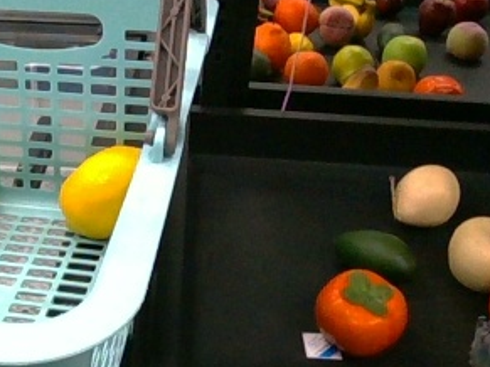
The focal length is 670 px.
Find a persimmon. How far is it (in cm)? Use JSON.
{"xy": [357, 310], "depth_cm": 64.6}
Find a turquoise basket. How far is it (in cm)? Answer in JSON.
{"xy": [39, 298], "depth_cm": 49.2}
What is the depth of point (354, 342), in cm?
64.6
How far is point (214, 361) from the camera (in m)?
0.658
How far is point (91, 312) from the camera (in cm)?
20.8
